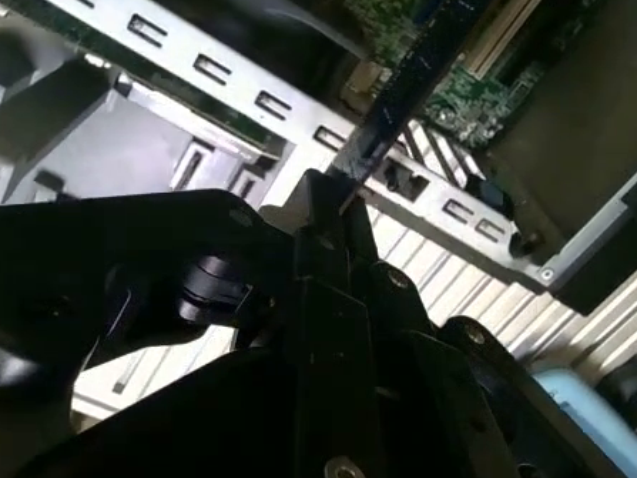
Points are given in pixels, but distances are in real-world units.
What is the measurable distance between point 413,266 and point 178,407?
0.353 m

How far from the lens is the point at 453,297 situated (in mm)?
428

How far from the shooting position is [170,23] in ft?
0.547

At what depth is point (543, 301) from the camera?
1.419 feet

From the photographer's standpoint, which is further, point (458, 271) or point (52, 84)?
point (458, 271)

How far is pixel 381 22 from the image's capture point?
320 mm

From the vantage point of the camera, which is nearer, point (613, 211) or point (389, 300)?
point (389, 300)

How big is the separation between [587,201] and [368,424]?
223mm

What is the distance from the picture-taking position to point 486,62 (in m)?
0.327

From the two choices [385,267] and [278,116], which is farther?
[278,116]

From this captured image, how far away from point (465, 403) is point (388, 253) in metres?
0.325

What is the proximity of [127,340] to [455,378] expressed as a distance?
5.4 centimetres

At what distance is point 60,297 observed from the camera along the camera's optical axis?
0.073 m

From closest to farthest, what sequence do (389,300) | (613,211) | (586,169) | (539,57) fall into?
1. (389,300)
2. (613,211)
3. (586,169)
4. (539,57)

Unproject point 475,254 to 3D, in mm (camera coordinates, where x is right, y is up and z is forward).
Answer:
(69, -7, 248)

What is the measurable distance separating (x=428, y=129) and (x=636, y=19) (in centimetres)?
11.9

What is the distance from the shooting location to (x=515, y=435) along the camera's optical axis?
0.100m

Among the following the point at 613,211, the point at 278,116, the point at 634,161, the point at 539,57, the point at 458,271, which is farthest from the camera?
the point at 458,271

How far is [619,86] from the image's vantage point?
10.84 inches

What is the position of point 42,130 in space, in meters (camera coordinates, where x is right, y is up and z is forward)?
(-0.129, 0.051, 0.258)

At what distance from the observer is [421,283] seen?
1.386 ft

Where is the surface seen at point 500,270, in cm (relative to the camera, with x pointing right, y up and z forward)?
(8.0, -1.4, 25.0)

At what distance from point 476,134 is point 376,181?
0.593ft
